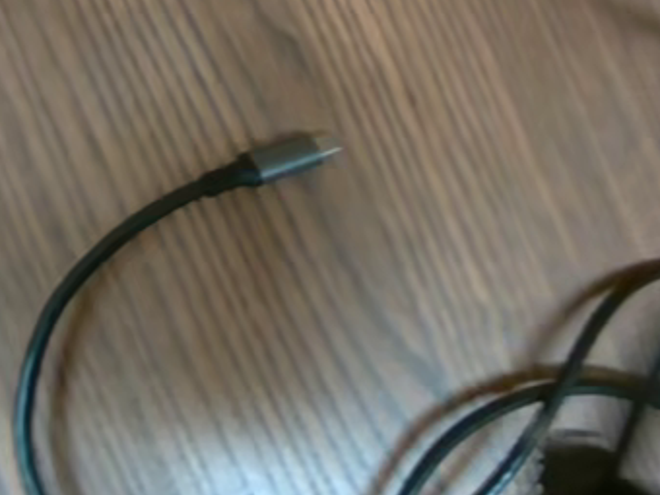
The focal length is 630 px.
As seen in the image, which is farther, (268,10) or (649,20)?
(649,20)

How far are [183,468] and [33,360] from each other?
0.05 metres

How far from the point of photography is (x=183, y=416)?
180mm

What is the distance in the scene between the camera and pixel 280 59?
0.629ft

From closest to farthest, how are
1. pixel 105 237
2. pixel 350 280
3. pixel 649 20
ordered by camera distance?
pixel 105 237
pixel 350 280
pixel 649 20

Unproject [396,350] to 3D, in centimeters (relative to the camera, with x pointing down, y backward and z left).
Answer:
(3.1, -19.6, -2.0)

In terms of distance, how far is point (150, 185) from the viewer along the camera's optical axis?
7.12 inches

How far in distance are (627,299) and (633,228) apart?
2.3 cm

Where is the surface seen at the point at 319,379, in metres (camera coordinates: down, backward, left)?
(0.039, -0.190, 0.004)

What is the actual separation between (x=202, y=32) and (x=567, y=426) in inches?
6.54

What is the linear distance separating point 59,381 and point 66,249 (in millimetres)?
38

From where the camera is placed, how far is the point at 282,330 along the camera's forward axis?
0.19 m

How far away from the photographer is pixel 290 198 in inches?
7.47

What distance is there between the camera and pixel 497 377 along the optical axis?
0.664 ft

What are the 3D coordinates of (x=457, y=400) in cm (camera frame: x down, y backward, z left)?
(4.7, -19.9, -3.8)

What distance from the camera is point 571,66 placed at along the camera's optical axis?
0.21m

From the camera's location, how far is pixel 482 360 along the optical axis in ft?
0.66

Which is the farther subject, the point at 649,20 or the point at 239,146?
the point at 649,20

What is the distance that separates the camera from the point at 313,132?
0.19m

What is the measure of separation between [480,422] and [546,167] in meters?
0.08

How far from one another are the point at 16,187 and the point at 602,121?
0.603 feet

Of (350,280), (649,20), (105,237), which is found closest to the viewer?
(105,237)
